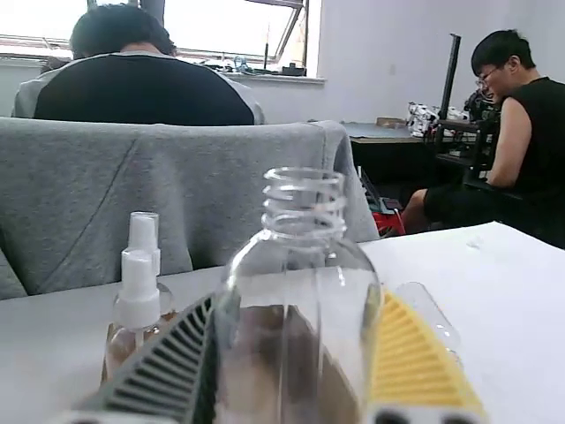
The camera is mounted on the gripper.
Input: For this photo, is pixel (144, 276) or pixel (255, 75) closer to the camera?
Output: pixel (144, 276)
Input: Say how much deeper pixel (245, 45) sits than pixel (169, 229). Use metres. Roughly is fine.
Output: 2.2
Input: Pixel (369, 38) closer than 5 meters to the lens?
Output: Yes
Input: Please compute the straight-line distance between pixel (369, 38) and pixel (251, 34). Use metres. Roughly is fine.
Output: 0.9
Input: Find the depth of pixel (365, 21). Use metres. Roughly is fine.
Output: 2.8
Input: What depth does the camera see pixel (251, 34) at, in metres? Roughly is fine.
Output: 2.7
Input: Roughly how far is pixel (169, 229) from pixel (144, 276) in the actual scene, in metres? Roughly is fine.
Output: 0.2
